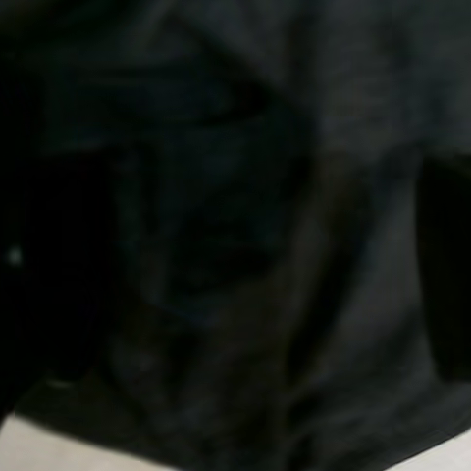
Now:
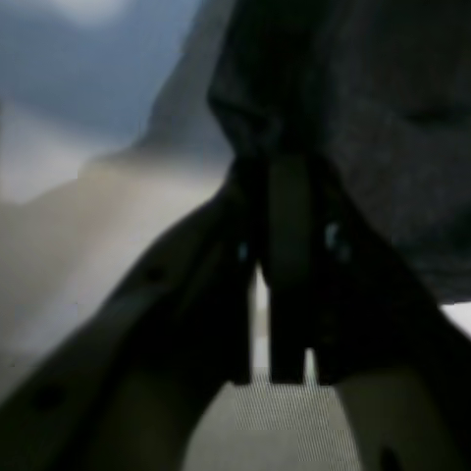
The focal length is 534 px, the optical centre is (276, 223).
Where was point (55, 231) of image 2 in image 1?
out of view
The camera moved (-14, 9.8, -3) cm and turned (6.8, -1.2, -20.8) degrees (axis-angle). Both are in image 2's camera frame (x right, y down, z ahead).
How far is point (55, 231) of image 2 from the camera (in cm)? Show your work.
Same point in image 1: out of view, so can't triangulate
Estimated depth: about 18.3 cm
